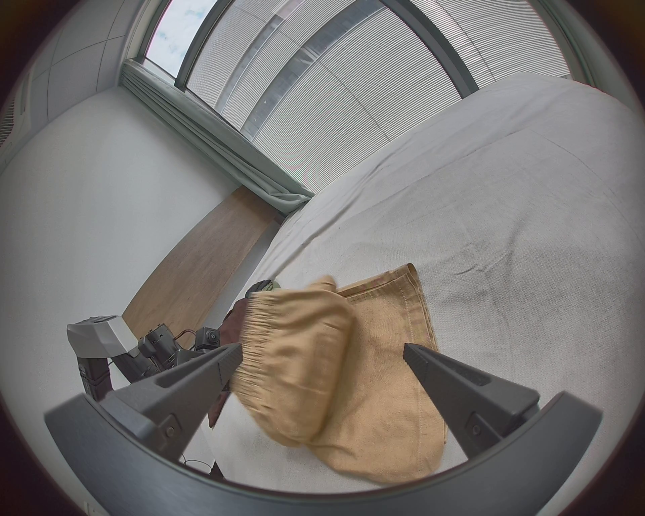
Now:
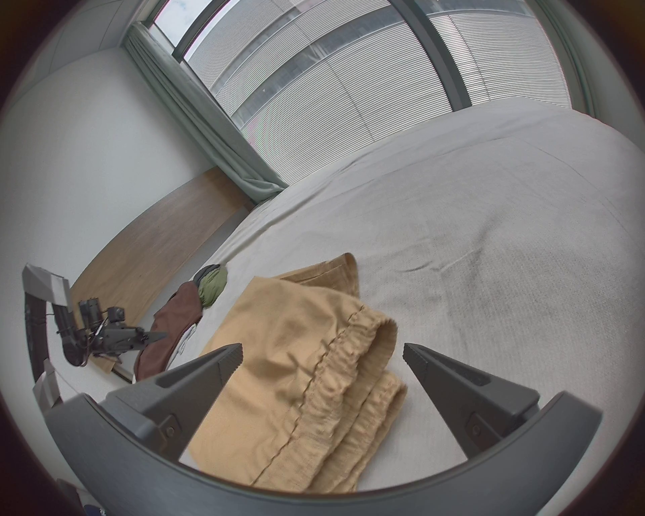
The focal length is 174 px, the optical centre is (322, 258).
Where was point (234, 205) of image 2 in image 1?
[265, 220]
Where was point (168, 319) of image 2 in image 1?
[230, 337]
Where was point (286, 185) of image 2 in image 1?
[312, 194]
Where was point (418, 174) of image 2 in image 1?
[449, 179]
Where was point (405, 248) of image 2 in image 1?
[454, 254]
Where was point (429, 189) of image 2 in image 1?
[463, 195]
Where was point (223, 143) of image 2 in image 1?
[245, 163]
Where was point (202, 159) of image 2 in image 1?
[227, 181]
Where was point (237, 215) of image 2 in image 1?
[269, 229]
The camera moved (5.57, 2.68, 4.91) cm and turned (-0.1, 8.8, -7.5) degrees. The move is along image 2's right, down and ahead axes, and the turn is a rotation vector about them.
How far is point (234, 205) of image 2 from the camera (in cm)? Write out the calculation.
In image 1: (265, 220)
Lens distortion: too large to triangulate
Depth by eye ≈ 119.8 cm
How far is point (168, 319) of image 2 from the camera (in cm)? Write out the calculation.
In image 1: (230, 337)
Lens distortion: too large to triangulate
Depth by eye ≈ 38.9 cm
